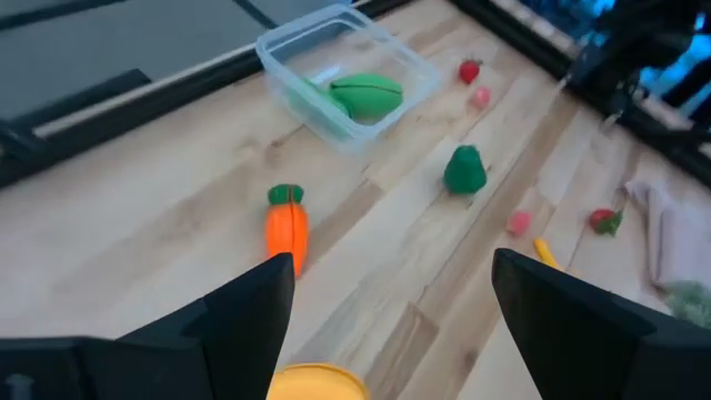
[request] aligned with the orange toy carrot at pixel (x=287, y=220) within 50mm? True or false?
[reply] False.
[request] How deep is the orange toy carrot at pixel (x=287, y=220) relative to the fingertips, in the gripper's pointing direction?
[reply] Looks like 198mm.
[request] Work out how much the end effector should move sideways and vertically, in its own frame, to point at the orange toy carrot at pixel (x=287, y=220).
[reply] Go 74mm to the left and 67mm down.
